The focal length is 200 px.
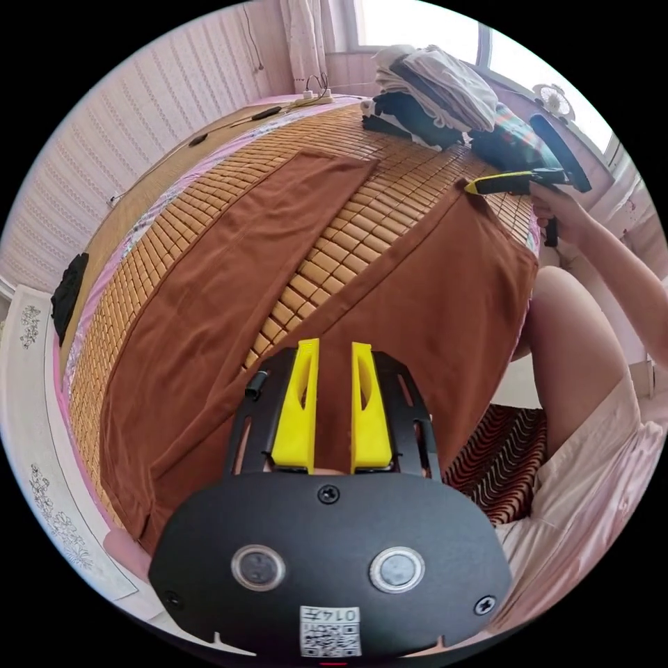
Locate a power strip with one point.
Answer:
(313,100)

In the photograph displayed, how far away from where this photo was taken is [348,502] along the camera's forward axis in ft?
0.15

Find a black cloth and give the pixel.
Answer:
(69, 292)

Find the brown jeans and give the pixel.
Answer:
(209, 292)

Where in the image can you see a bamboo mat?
(348, 229)
